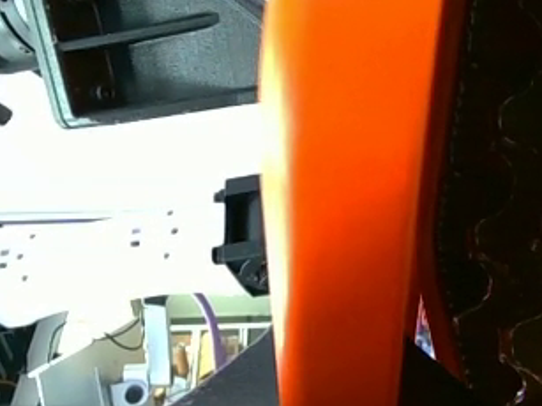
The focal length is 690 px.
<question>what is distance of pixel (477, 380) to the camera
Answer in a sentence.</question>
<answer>From where the picture was taken, pixel (477, 380) is about 21.6 cm away.</answer>
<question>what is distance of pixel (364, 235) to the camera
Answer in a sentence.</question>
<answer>From where the picture was taken, pixel (364, 235) is about 6.8 cm away.</answer>
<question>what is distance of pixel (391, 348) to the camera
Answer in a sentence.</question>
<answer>From where the picture was taken, pixel (391, 348) is about 7.3 cm away.</answer>
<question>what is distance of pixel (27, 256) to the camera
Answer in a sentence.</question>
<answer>From where the picture was taken, pixel (27, 256) is about 51.4 cm away.</answer>
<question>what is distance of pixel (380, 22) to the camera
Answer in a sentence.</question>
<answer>From where the picture was taken, pixel (380, 22) is about 6.5 cm away.</answer>
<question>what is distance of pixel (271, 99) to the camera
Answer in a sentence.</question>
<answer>From where the picture was taken, pixel (271, 99) is about 7.0 cm away.</answer>
